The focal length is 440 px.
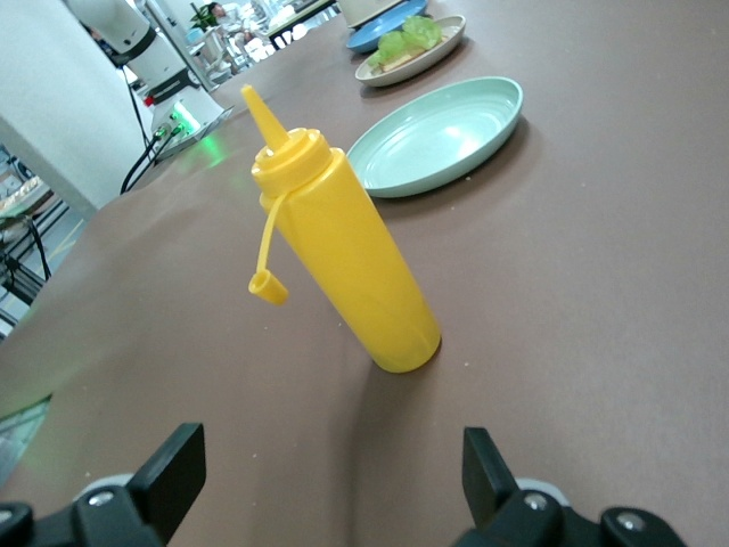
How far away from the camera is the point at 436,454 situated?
224 millimetres

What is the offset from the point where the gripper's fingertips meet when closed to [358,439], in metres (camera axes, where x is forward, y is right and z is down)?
(0.088, 0.006, 0.034)

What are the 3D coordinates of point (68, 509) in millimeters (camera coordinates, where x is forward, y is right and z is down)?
(104, -71, 56)

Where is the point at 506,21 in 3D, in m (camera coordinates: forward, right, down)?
(0.677, 0.216, -0.394)

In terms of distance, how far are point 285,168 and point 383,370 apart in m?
0.15

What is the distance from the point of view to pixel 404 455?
23.1cm

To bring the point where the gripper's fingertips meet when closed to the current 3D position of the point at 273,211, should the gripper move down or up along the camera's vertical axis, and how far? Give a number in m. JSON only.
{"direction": "up", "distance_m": 0.086}

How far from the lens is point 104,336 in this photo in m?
0.53

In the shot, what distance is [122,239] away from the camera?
788 millimetres

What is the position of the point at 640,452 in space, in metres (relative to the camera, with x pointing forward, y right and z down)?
(0.182, 0.114, 0.074)

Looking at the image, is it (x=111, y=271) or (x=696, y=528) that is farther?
(x=111, y=271)

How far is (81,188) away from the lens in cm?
110.5

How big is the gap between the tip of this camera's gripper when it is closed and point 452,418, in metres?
0.09

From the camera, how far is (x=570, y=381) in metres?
0.22

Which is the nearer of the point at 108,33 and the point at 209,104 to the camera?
the point at 108,33

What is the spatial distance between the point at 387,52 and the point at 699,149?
1.879 ft

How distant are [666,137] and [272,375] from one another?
0.34 meters

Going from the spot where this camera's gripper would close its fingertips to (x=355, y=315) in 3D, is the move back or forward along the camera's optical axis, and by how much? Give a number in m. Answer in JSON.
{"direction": "forward", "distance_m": 0.077}

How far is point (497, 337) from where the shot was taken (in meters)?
0.26

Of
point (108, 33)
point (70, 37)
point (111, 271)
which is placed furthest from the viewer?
point (70, 37)

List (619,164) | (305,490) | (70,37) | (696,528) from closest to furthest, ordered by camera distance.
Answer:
(696,528), (305,490), (619,164), (70,37)

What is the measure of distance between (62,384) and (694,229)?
59.3cm

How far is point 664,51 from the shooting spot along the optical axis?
399 millimetres

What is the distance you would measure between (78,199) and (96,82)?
0.56m

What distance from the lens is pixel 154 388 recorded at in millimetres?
392

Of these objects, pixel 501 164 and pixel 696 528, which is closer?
pixel 696 528

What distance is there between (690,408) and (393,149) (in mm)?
393
